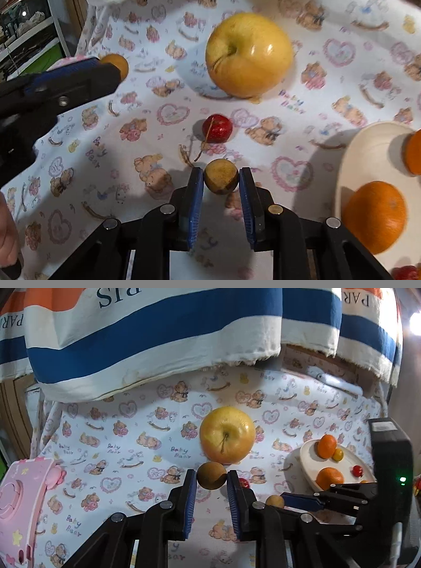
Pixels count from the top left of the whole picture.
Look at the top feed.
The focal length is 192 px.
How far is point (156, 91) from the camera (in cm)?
22.9
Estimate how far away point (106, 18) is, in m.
0.33
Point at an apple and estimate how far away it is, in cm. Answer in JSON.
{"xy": [249, 55], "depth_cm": 16.1}
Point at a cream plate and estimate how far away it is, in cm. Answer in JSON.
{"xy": [361, 159], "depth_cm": 13.5}
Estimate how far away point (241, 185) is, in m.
0.11
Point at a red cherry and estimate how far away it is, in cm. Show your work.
Location: (217, 128)
Edge pixels: (202, 128), (232, 128)
Apparent size = 232 - 202 = 30 px
Real size: about 2.7 cm
Depth = focal length * real size / apparent size = 192 * 2.7 / 30 = 17.3 cm
